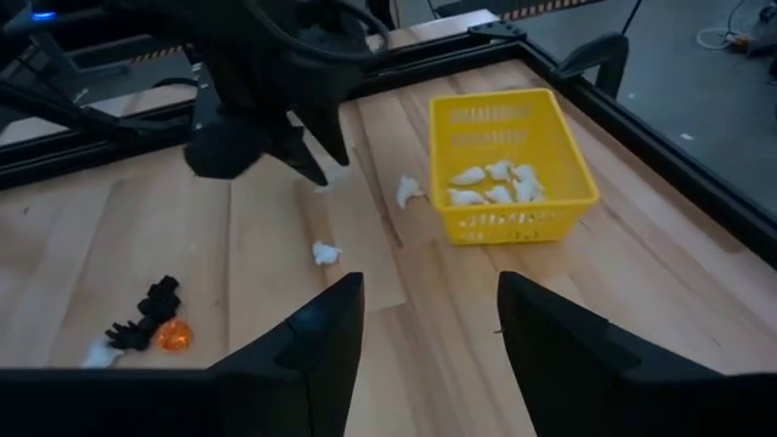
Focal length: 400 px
Forward gap along the gripper's pointing direction between gripper tips and the yellow bin located at (514, 169) (centimeters)? Tell me briefly.
26.1 centimetres from the fingertips.
How far left or right should I steer the arm to line up with the yellow bin located at (514, 169) (centimeters)? Tell me briefly.
Looks like 10.1 centimetres to the right.
